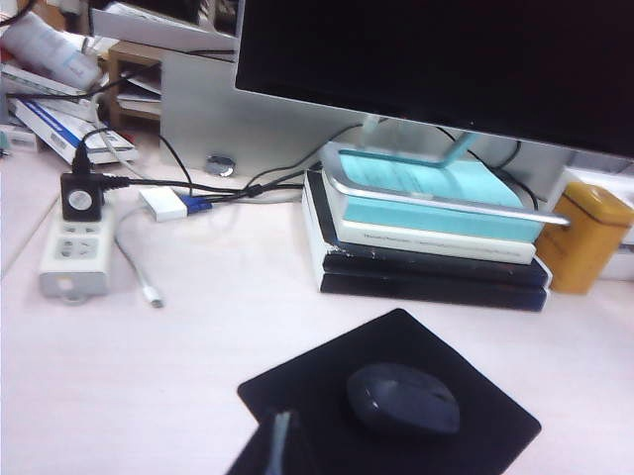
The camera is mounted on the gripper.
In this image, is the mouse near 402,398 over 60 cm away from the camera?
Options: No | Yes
No
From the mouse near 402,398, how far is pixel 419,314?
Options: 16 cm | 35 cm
16 cm
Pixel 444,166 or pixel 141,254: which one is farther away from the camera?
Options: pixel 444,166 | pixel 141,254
pixel 444,166
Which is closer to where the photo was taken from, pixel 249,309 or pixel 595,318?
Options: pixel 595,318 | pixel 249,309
pixel 249,309
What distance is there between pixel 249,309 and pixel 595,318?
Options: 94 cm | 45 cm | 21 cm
45 cm
